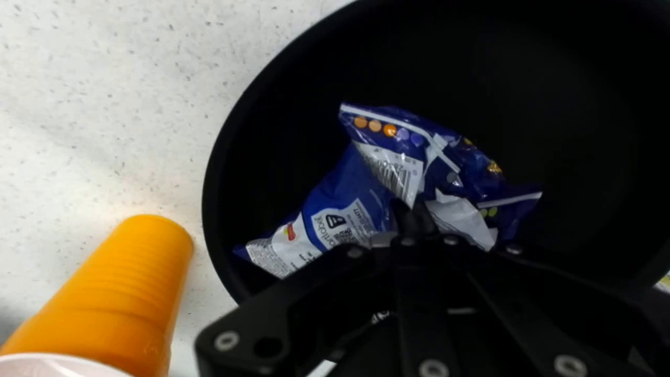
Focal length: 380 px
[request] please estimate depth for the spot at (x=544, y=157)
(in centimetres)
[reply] roughly 25 centimetres
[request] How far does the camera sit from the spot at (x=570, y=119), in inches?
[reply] roughly 9 inches
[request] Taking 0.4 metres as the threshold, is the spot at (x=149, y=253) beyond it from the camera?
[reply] no
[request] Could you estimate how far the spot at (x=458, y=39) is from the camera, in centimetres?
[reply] roughly 21 centimetres
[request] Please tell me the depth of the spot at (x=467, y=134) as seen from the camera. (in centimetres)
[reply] roughly 24 centimetres
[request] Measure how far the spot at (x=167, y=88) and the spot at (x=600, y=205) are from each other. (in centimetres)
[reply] roughly 29 centimetres
